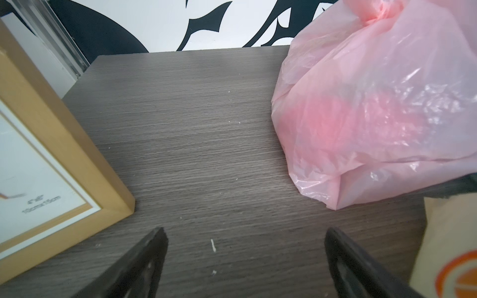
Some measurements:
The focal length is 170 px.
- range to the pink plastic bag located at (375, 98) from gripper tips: 4.6 inches
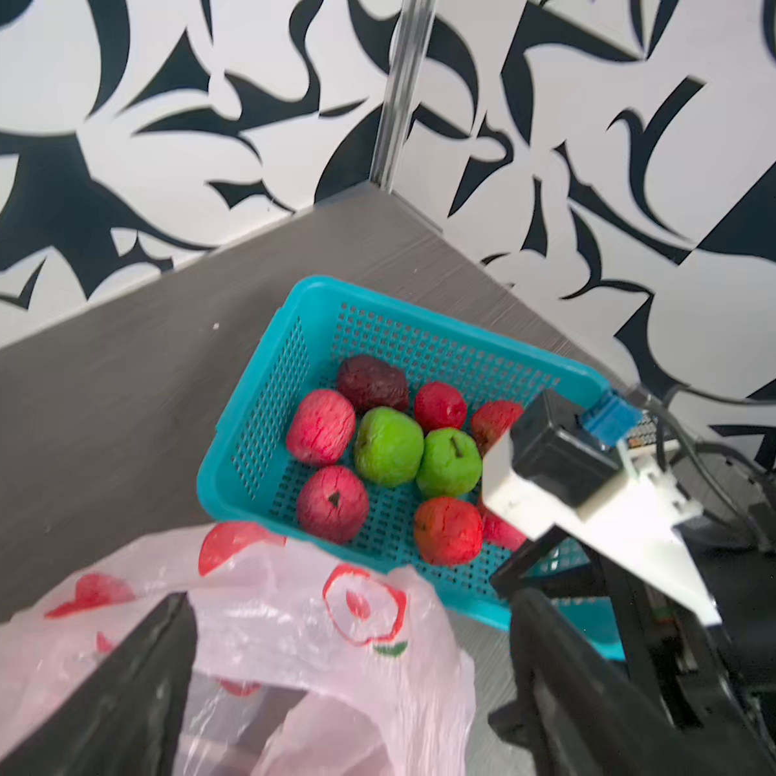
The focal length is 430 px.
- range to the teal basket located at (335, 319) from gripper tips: 16.0 inches
